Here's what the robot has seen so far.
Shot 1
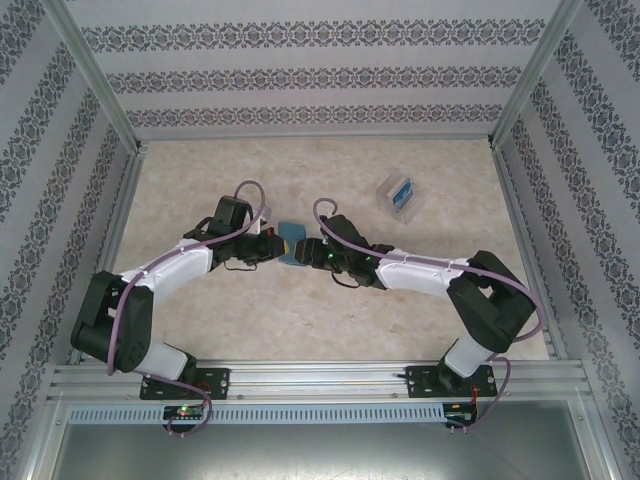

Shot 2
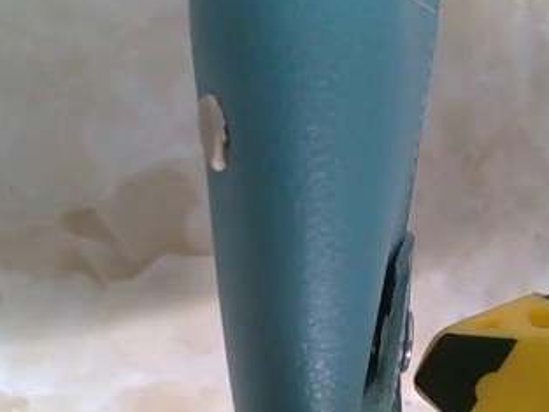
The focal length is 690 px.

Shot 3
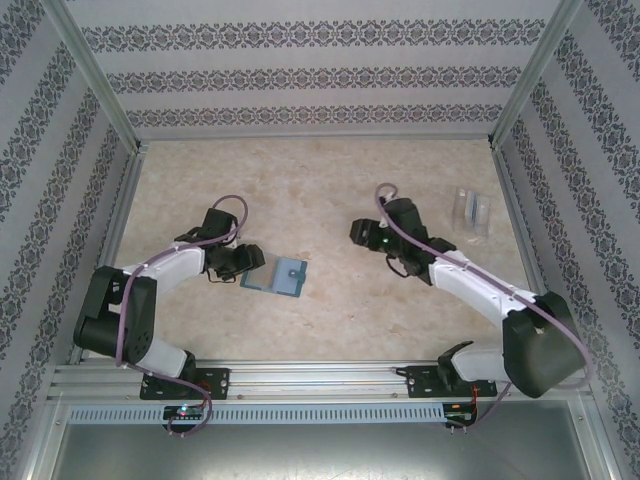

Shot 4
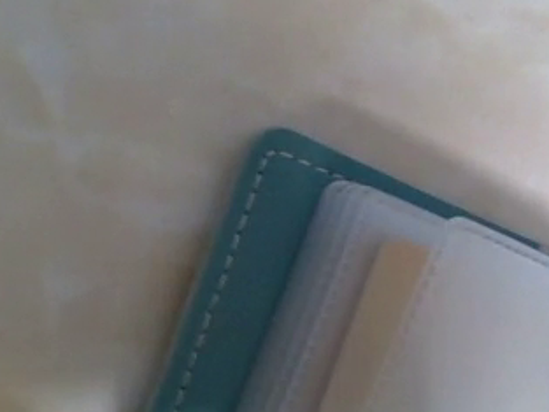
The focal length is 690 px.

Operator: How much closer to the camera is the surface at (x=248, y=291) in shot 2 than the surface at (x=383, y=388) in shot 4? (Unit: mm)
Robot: 50 mm
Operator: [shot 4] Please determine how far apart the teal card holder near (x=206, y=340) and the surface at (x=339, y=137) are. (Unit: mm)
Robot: 37 mm
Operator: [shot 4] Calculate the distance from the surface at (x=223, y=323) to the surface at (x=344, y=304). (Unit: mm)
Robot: 20 mm
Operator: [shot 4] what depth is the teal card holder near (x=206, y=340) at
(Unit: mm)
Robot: 103 mm
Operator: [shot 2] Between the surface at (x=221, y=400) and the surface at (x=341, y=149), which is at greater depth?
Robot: the surface at (x=221, y=400)
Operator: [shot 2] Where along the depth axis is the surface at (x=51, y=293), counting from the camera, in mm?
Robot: 166 mm
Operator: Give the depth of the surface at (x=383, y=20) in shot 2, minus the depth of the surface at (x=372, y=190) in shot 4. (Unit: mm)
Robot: -45 mm
